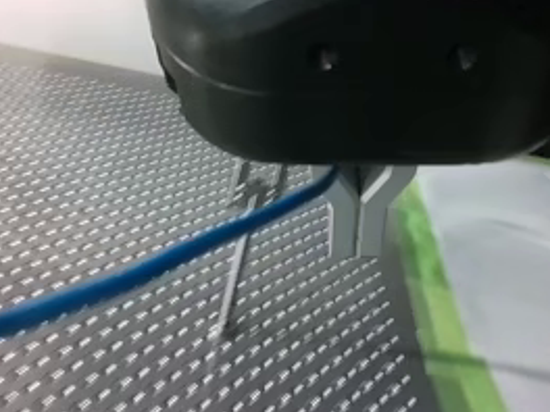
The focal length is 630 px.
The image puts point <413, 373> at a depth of 45 cm.
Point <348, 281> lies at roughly 53 cm from the camera.
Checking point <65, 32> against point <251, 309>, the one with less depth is point <251, 309>.
